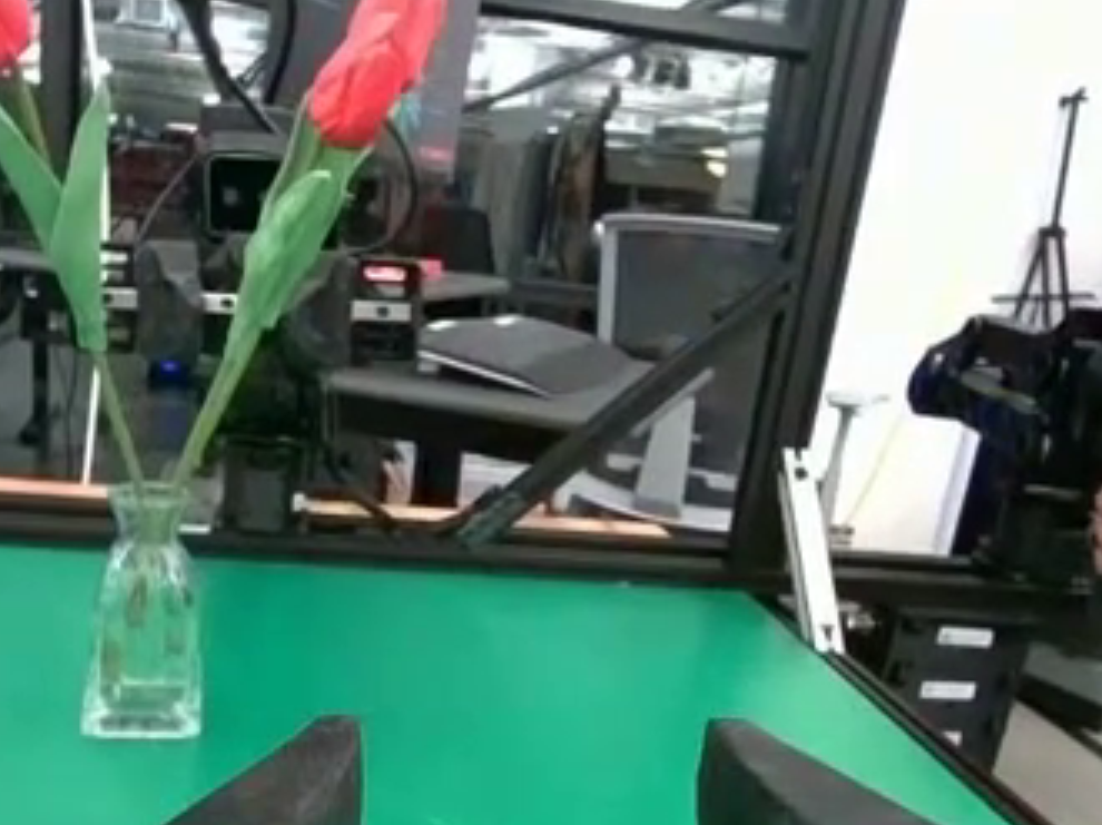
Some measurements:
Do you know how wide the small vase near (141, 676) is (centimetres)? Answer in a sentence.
The estimated width of the small vase near (141, 676) is 4.3 centimetres.
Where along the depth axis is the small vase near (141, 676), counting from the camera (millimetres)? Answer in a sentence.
The distance from the camera to the small vase near (141, 676) is 496 millimetres.
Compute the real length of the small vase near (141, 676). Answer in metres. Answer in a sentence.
The estimated length of the small vase near (141, 676) is 0.116 metres.
